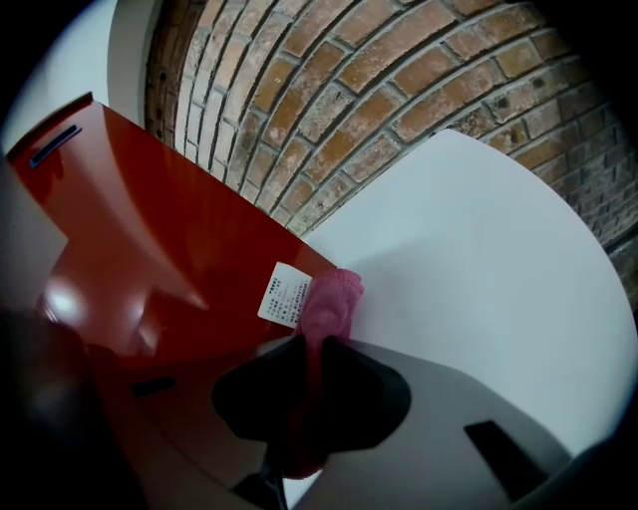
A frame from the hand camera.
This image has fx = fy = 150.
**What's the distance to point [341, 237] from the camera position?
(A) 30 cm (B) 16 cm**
A

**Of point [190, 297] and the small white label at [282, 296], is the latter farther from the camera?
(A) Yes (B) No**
A

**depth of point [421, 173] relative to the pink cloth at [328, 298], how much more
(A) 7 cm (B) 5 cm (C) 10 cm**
A

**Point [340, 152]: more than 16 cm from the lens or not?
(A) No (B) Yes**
B

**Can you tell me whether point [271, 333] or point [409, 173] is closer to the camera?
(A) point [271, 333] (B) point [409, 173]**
A

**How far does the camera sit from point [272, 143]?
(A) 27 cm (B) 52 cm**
A

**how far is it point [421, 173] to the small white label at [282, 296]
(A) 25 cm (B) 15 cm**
A

